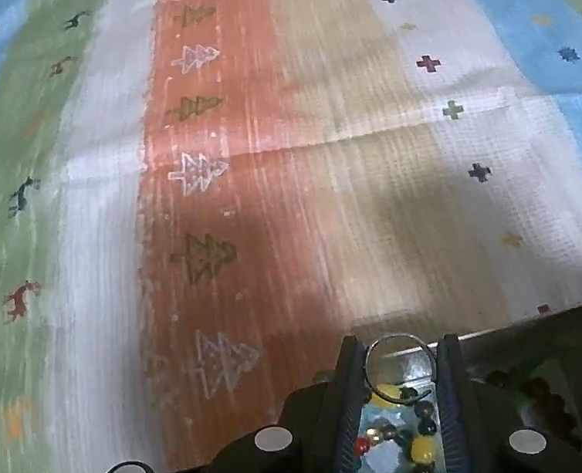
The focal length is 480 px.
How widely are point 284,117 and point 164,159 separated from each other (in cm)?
9.2

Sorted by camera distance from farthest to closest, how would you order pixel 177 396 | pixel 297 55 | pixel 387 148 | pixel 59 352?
pixel 297 55 → pixel 387 148 → pixel 59 352 → pixel 177 396

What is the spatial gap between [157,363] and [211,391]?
0.035 m

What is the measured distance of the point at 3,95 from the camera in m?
0.398

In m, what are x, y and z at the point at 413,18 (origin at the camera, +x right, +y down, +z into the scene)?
(0.105, -0.203, 0.396)

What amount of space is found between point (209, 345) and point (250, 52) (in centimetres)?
25.2

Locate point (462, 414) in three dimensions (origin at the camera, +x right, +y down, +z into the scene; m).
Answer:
(0.032, 0.035, 0.082)

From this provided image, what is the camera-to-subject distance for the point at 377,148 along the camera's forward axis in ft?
1.055

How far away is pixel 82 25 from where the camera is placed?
1.435ft

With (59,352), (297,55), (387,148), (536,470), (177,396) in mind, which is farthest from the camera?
(297,55)

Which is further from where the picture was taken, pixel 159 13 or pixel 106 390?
pixel 159 13

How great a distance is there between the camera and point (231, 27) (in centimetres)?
40.6

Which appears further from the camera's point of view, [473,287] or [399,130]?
[399,130]

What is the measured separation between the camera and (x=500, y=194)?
0.293m

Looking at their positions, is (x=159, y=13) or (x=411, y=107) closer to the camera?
(x=411, y=107)

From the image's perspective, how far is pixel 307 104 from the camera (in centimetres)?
34.8

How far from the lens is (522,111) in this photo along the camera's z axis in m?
0.325

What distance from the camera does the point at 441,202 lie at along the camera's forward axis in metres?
0.296

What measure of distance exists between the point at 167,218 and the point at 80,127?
129mm

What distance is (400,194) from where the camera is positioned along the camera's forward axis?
30.2 cm

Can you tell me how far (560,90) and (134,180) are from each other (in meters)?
0.340

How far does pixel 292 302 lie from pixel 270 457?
19.2 centimetres

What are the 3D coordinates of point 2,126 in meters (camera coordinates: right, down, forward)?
(-0.272, -0.097, 0.372)
